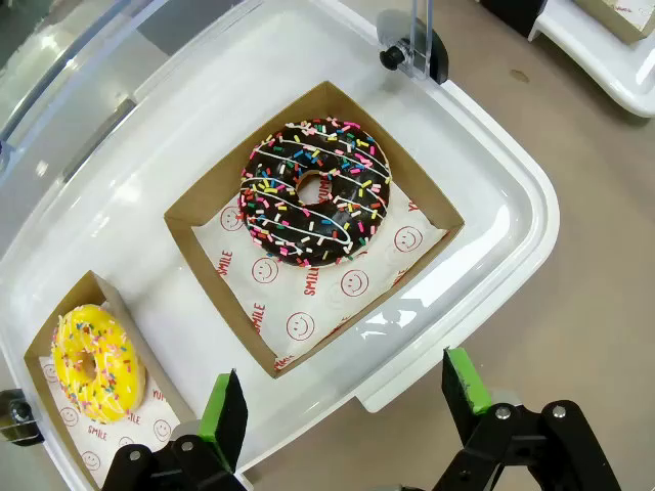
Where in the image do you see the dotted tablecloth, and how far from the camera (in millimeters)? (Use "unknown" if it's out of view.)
unknown
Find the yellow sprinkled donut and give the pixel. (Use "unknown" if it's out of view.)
x=97, y=362
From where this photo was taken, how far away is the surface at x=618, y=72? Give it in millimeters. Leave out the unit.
215
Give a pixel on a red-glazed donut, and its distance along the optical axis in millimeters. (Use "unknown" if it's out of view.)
unknown
